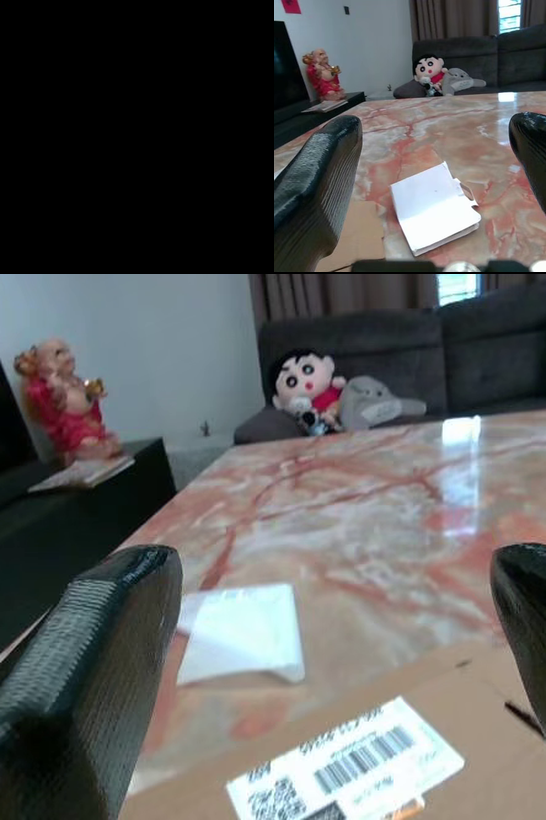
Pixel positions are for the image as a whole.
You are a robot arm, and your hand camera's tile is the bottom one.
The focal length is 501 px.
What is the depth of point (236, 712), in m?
0.302
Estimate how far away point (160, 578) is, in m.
0.089
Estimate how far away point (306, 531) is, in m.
0.533
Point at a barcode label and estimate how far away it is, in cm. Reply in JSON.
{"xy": [347, 766], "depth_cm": 24.1}
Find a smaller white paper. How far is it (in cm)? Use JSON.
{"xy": [242, 631], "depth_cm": 37.4}
